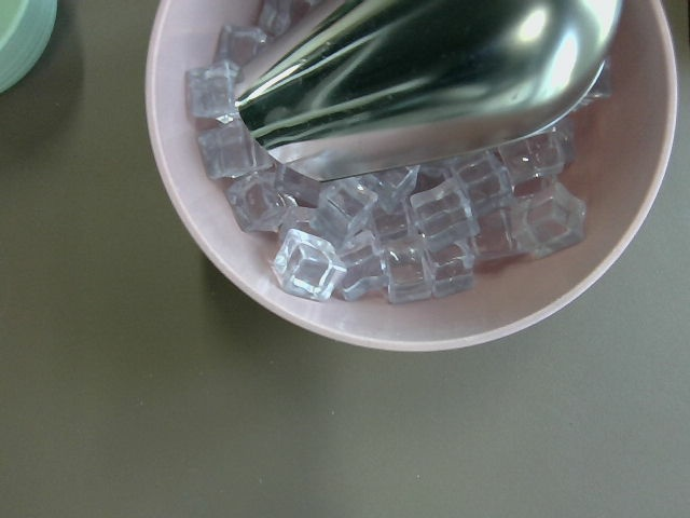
Operator: Point (286, 163) is how far from the camera?
Robot: 21.2 centimetres
Operator: What depth does the camera see point (576, 308) at?
Robot: 28.2 centimetres
Operator: is point (146, 188) closer than 10 centimetres to the camera
Robot: no
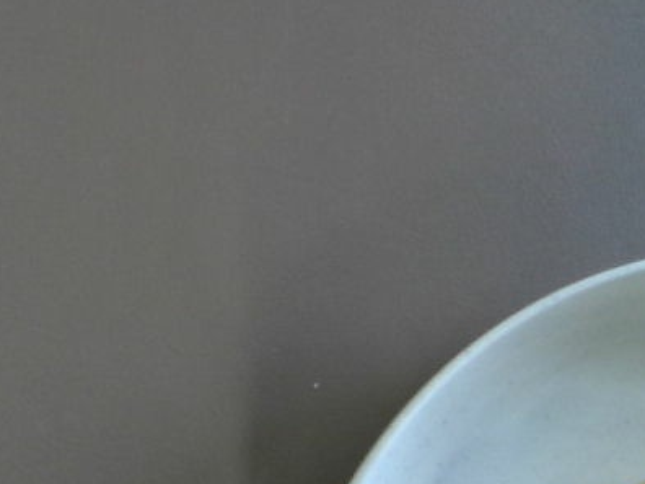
Operator: Point (559, 462) is how far from the camera?
Robot: 17.3 centimetres
Operator: What depth does the camera see point (365, 292) at?
Robot: 17.8 centimetres
Operator: is point (585, 201) closer than 30 centimetres to the camera
Robot: yes
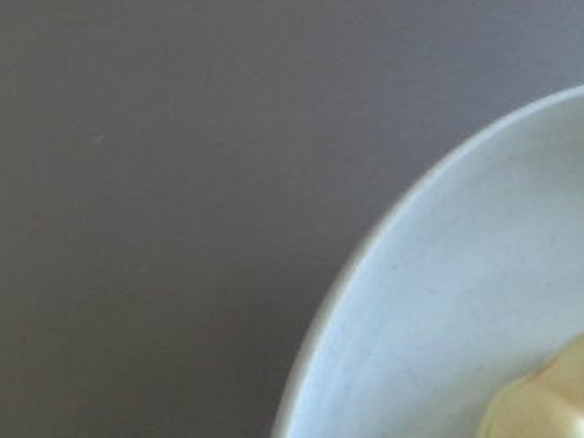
Operator: Point (83, 262) is how far from the camera?
Robot: 18.6 centimetres
Operator: What depth does the camera see point (567, 252) at?
Robot: 20.1 centimetres
Operator: is point (97, 162) closer than 36 centimetres to the camera
Robot: yes
